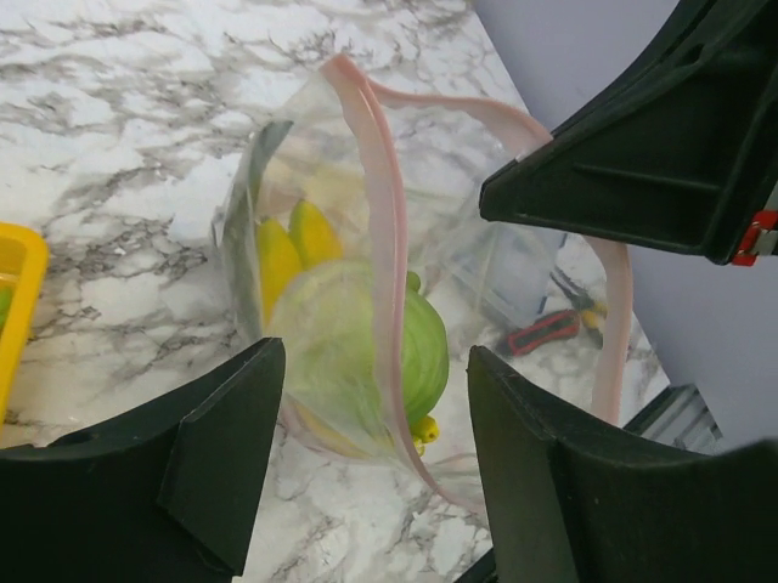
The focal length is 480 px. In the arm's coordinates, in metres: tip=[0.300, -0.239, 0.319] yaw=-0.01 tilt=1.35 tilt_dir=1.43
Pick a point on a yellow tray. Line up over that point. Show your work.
Yellow tray: pixel (22, 248)
Spot straight below the gripper: (205, 456)
Gap right in the picture ≈ -0.148 m
Gap up in the picture ≈ 0.120 m
Picture right, in the arm's axes = (cos(yaw), sin(yaw)) = (cos(-0.01), sin(-0.01)) = (1.000, -0.010)
Picture up, in the arm's axes = (-sin(yaw), cos(yaw)) = (0.010, 1.000)
Move = gap right × picture right + gap up × picture up = -0.148 × (1.000, -0.010) + 0.120 × (0.010, 1.000) = (-0.147, 0.121) m
Goal = tip + move = (0.300, -0.239) + (-0.147, 0.121) = (0.153, -0.118) m
Distance to move = √((-0.147)² + 0.121²) = 0.190 m
Lined up to begin with (within 0.02 m)? 0.190 ≥ 0.02, so no
